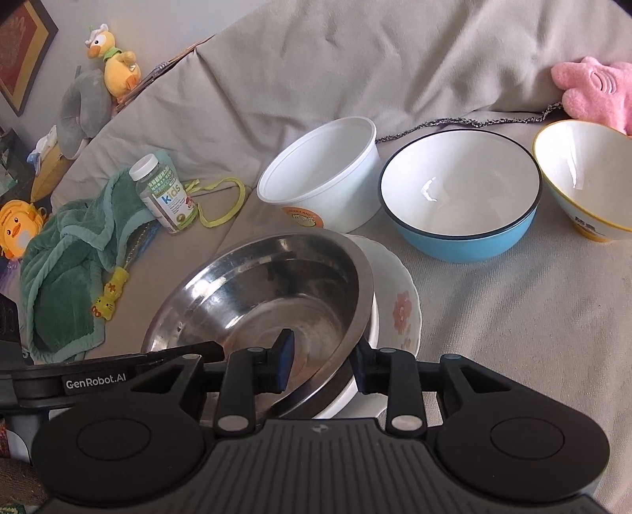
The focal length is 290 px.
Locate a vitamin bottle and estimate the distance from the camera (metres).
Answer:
(166, 194), 0.480 metres

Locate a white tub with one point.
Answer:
(328,174)

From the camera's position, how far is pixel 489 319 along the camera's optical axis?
20.4 cm

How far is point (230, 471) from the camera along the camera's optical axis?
0.04 metres

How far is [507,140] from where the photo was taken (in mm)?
211

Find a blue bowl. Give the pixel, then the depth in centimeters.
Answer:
(462, 198), 26.7 centimeters

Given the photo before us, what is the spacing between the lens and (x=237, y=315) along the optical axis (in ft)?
0.70

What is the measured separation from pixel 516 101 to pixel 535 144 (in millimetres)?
214

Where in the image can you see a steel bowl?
(277,285)

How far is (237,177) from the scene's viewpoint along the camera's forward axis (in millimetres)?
593

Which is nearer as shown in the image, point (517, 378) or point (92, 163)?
point (517, 378)

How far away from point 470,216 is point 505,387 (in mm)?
237

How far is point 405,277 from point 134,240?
0.57 m

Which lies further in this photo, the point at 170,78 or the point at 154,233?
the point at 154,233

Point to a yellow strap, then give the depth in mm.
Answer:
(242, 195), 530 mm

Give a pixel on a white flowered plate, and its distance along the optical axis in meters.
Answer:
[399,308], 0.215 meters

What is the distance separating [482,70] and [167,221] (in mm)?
603

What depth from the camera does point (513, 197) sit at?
0.20 metres

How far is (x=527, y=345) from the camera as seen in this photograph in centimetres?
17.8

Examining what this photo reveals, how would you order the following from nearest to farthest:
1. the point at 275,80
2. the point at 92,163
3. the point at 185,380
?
the point at 185,380 < the point at 275,80 < the point at 92,163

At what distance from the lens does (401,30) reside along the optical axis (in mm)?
311

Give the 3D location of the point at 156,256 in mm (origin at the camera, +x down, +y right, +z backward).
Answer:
(-21, -329, -529)

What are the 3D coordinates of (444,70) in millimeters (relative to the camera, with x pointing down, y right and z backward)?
(-282, 180, -331)
